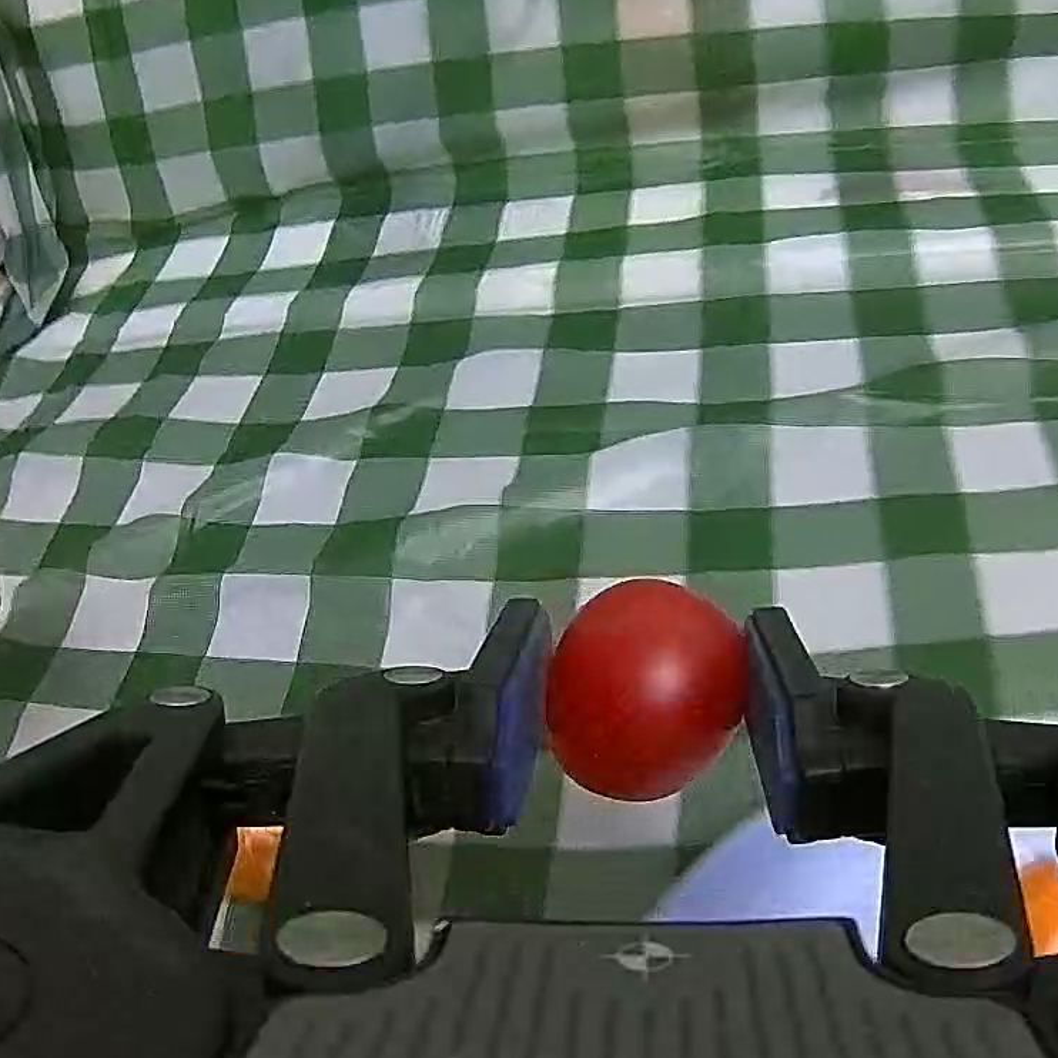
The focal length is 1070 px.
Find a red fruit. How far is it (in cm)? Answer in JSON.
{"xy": [645, 675], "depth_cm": 13.2}
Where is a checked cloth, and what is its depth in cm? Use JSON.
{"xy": [1017, 57], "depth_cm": 47.4}
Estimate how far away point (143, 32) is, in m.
0.481
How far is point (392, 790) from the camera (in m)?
0.078
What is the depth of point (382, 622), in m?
0.331
